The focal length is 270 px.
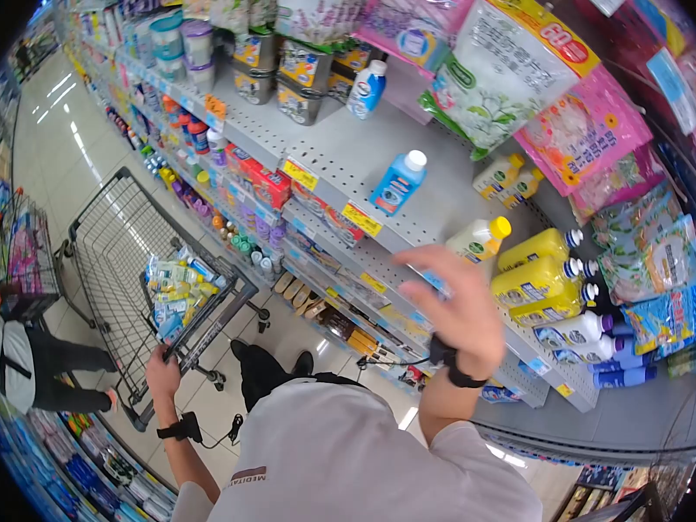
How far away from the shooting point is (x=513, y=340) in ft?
1.65

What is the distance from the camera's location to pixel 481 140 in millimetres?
344

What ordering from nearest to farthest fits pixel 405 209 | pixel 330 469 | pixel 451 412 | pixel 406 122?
pixel 330 469, pixel 451 412, pixel 405 209, pixel 406 122

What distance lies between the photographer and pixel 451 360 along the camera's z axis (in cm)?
34.4

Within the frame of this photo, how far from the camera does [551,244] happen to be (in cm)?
39.7

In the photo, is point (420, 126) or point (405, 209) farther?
point (420, 126)

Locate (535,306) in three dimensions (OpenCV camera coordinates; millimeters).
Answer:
(363, 90, 421)

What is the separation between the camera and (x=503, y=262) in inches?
20.06

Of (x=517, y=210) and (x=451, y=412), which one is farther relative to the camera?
(x=517, y=210)

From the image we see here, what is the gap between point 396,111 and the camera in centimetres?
59.9

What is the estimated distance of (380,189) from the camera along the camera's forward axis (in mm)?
446

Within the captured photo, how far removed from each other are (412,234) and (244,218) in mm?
823

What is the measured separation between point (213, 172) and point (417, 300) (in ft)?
2.85

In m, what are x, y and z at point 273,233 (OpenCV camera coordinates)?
(-0.296, -0.107, 1.024)

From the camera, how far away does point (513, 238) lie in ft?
1.91

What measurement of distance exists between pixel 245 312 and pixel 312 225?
3.078ft

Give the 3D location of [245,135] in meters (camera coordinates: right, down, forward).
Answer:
(-0.237, -0.287, 0.535)

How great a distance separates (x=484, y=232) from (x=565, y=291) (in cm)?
19.7

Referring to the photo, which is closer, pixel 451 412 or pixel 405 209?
pixel 451 412

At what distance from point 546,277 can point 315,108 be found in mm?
591

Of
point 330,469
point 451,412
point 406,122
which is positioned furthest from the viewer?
point 406,122

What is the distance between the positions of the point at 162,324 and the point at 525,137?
1319 mm

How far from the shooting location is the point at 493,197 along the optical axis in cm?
57.5
